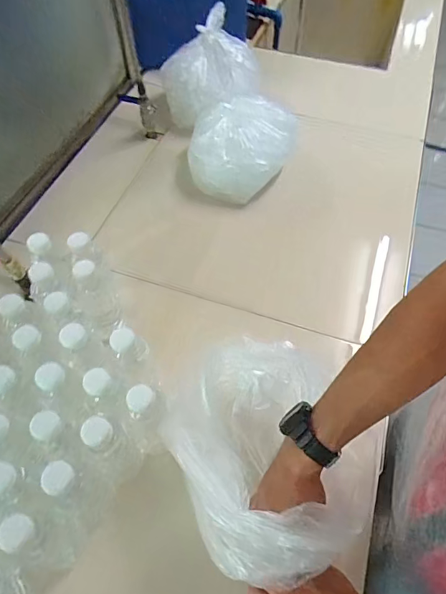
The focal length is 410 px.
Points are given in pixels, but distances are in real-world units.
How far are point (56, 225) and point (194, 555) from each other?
68.4 cm

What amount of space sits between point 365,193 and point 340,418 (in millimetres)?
835

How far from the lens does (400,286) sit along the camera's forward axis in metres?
1.197

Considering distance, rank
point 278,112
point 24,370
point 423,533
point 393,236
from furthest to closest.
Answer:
point 393,236, point 278,112, point 24,370, point 423,533

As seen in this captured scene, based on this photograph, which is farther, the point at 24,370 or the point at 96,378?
the point at 24,370

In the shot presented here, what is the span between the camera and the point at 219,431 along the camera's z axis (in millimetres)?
526

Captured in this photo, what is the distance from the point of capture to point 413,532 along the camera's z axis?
0.458m

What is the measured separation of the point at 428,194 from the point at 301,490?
1.974 metres

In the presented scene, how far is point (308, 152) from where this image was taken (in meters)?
1.039

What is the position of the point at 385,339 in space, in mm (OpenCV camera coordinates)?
(162, 42, 413)

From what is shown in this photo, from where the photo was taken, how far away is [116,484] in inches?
23.06

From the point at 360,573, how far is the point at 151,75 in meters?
1.195

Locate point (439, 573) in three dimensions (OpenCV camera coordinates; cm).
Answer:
(21.8, 27.8, 41.7)

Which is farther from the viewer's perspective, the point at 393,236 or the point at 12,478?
the point at 393,236

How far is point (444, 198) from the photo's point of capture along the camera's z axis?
6.509 feet

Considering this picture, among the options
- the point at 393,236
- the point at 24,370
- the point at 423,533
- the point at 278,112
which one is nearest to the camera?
the point at 423,533

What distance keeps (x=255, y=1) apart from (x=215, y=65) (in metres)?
0.646

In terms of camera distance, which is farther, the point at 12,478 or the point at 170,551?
the point at 170,551

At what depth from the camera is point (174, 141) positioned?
38.78 inches

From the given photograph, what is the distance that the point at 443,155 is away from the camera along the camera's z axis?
2.221 meters

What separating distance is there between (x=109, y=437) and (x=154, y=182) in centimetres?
63.5

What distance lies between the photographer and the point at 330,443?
16.93 inches

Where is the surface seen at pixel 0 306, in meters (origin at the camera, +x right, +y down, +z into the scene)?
(-0.290, 0.012, 0.542)
